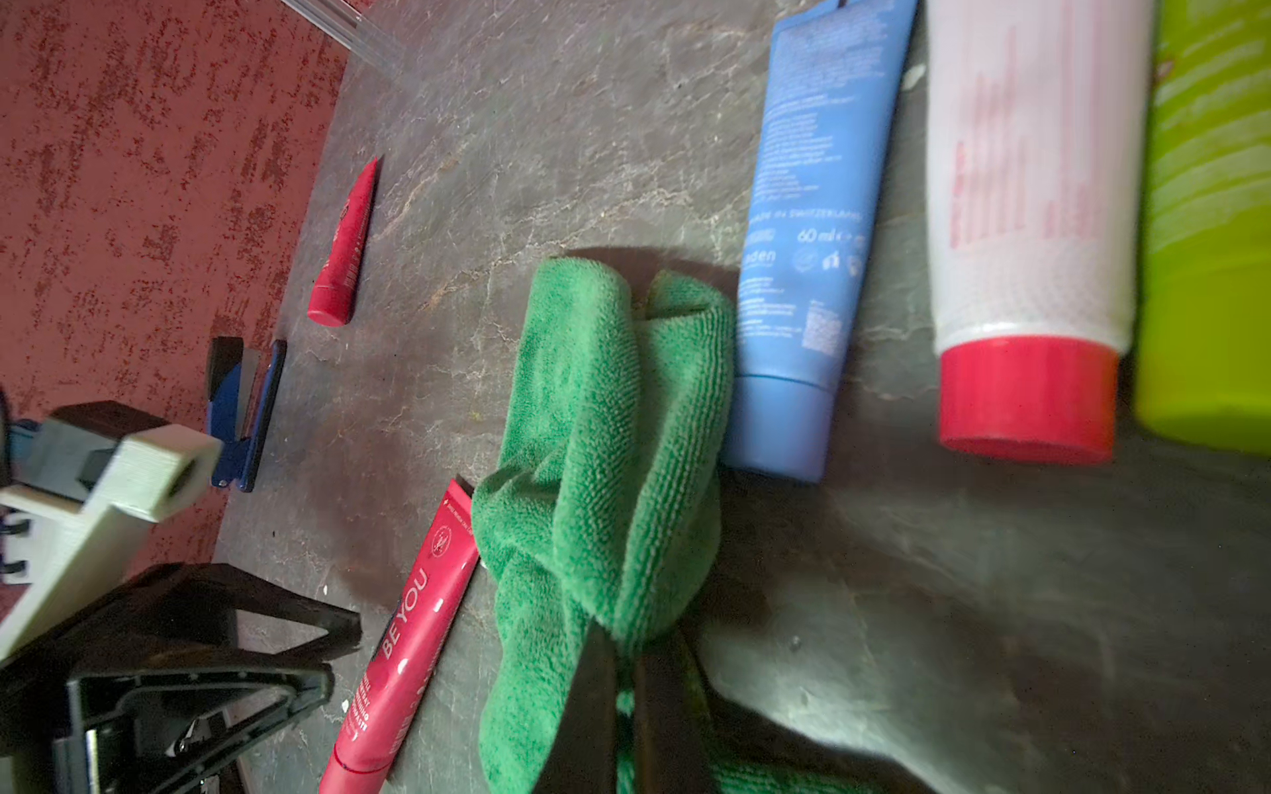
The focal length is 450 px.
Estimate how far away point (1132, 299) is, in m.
0.084
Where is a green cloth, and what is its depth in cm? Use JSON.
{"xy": [606, 427], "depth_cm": 11.7}
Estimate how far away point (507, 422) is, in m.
0.207
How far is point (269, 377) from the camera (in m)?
0.489
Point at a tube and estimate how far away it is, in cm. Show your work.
Location: (405, 640)
Endpoints: (384, 633), (439, 656)
Size in pixels = √((439 - 384)² + (656 - 633)²) = 60 px
True size ≈ 3.0 cm
Distance from the camera = focal length × true size / size in pixels = 450 × 3.0 / 60 = 22.5 cm
